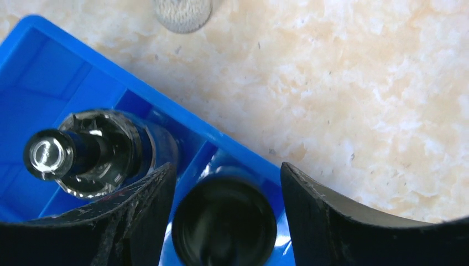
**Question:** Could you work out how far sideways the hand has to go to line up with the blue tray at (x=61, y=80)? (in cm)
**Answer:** left by 16.8 cm

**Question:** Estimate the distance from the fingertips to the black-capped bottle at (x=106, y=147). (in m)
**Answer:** 0.072 m

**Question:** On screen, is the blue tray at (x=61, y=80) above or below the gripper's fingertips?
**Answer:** above

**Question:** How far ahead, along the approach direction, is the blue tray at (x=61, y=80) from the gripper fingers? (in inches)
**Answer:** 4.4 in

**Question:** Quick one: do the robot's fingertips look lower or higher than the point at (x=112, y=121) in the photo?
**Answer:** lower

